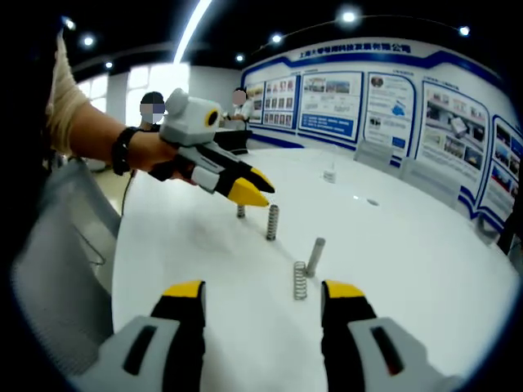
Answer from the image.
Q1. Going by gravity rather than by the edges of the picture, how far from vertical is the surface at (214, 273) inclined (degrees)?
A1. 90°

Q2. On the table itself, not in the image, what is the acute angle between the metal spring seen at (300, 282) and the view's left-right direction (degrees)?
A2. 83°

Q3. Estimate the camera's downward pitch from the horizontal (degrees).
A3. 25°

